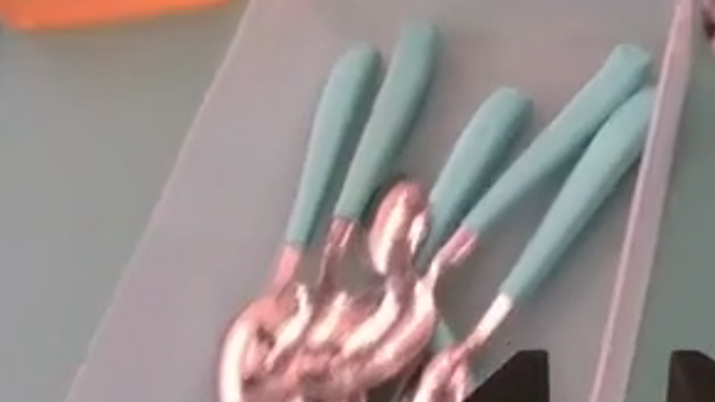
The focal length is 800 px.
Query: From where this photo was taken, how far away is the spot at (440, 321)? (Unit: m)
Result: 0.32
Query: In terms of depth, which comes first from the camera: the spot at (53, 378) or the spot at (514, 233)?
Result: spot at (514, 233)
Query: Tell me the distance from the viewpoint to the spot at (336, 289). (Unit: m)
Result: 0.35
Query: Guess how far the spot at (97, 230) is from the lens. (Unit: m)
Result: 0.44
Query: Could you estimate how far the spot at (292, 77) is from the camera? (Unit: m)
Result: 0.40
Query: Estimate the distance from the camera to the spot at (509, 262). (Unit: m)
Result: 0.33
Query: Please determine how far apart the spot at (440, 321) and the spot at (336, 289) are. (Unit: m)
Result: 0.06
